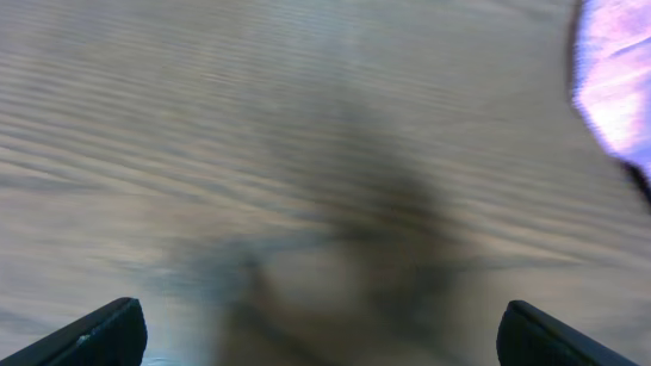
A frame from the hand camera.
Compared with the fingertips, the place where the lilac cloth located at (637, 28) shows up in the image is higher.
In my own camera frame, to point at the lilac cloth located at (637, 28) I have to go up.
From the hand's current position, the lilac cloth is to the right.
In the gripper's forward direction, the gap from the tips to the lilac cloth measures 8 in.
